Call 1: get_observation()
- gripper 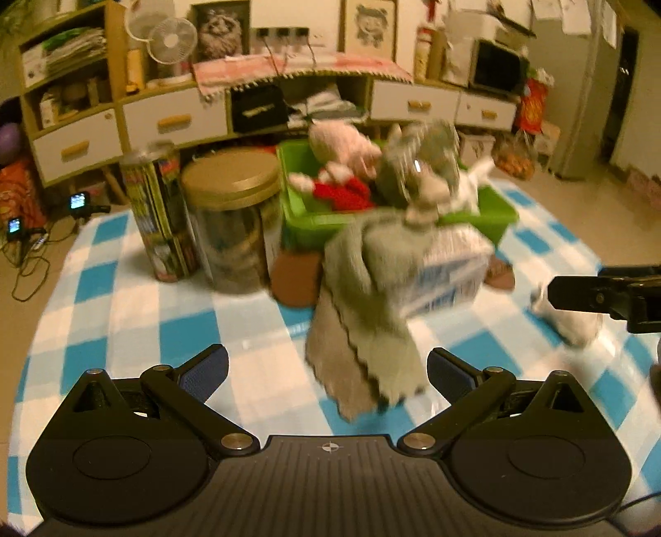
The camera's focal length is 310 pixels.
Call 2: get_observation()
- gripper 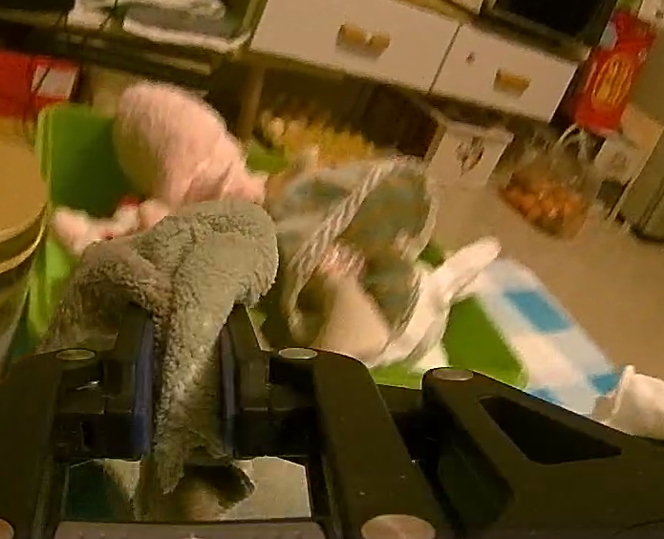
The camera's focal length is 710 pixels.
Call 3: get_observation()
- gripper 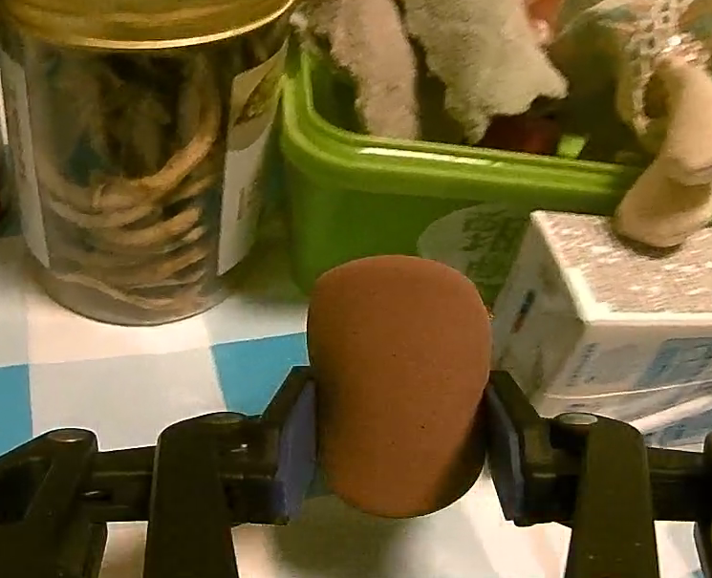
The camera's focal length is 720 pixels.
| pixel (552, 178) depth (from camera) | 19 cm |
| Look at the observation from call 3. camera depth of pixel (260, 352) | 21 cm |
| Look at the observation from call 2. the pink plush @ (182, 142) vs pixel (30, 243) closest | pixel (30, 243) |
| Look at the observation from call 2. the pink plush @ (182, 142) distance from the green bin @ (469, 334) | 19 cm |
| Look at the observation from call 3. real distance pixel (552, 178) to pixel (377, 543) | 11 cm |
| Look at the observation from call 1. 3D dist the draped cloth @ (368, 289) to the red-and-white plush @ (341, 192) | 12 cm |
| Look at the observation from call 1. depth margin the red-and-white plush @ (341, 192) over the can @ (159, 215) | 6 cm |
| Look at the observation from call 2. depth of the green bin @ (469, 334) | 40 cm |
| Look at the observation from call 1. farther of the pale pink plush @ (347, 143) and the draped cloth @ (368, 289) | the pale pink plush |
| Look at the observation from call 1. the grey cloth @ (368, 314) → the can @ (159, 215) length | 19 cm |
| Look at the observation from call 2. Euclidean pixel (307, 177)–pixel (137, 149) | 11 cm |
